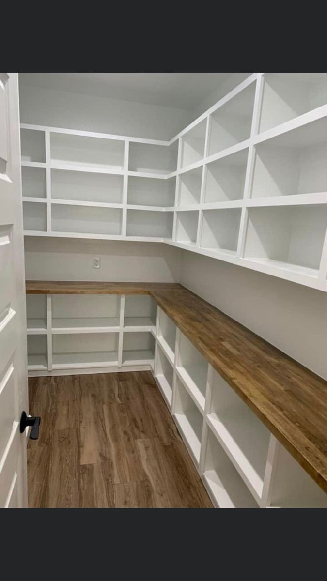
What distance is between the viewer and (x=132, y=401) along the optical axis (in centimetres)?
265

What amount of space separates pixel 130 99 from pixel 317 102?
6.46ft

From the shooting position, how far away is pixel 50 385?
2.82 metres

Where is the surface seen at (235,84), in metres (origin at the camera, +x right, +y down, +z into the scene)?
(0.51, -1.48, 2.28)

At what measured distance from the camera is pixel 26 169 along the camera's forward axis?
2.78 metres

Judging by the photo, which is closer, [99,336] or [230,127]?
[230,127]

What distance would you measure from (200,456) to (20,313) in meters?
1.37

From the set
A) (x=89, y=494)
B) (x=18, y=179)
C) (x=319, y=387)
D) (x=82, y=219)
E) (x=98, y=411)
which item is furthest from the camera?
(x=82, y=219)

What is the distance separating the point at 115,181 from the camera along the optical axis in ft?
9.91

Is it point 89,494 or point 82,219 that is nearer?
point 89,494

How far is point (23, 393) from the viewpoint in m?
1.13

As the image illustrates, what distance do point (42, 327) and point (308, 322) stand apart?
7.49ft

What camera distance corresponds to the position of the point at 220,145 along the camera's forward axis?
2.08 m

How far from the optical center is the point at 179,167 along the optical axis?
8.73ft

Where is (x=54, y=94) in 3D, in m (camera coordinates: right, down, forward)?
(-0.94, -1.68, 2.72)

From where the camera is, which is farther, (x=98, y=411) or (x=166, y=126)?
(x=166, y=126)

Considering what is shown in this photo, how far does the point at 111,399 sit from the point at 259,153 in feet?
7.01

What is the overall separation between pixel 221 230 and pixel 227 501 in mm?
1627

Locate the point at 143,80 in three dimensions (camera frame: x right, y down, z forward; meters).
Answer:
(-0.16, -1.62, 2.46)

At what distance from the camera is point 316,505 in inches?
45.7

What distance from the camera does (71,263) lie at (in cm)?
309

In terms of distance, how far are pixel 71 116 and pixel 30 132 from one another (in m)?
0.38

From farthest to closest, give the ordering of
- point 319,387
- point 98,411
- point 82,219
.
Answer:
1. point 82,219
2. point 98,411
3. point 319,387
